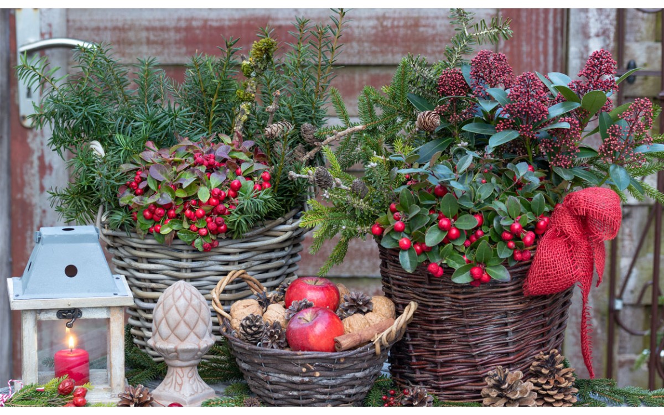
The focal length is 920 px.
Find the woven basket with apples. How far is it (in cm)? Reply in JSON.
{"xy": [309, 341], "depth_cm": 116.4}
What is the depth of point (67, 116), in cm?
139.7
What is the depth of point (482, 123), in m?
1.234
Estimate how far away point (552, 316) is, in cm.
124.2
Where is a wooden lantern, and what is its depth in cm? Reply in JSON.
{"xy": [68, 302], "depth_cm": 118.9}
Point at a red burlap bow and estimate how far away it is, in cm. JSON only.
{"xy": [576, 249], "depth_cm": 117.2}
